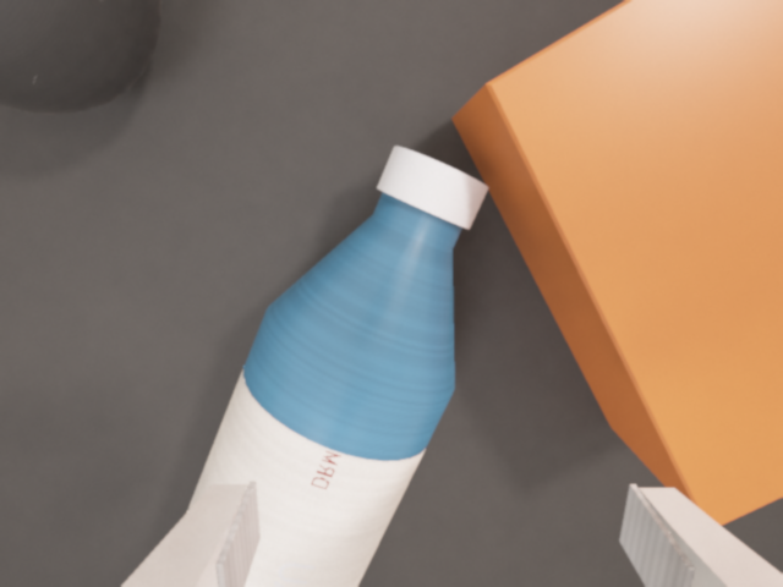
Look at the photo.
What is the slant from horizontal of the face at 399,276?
26°.

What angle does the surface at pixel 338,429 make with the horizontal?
2°.

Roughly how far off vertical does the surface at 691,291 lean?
90°.

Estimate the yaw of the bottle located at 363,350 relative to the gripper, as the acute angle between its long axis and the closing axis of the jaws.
67°.

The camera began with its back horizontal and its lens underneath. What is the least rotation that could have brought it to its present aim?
13°.

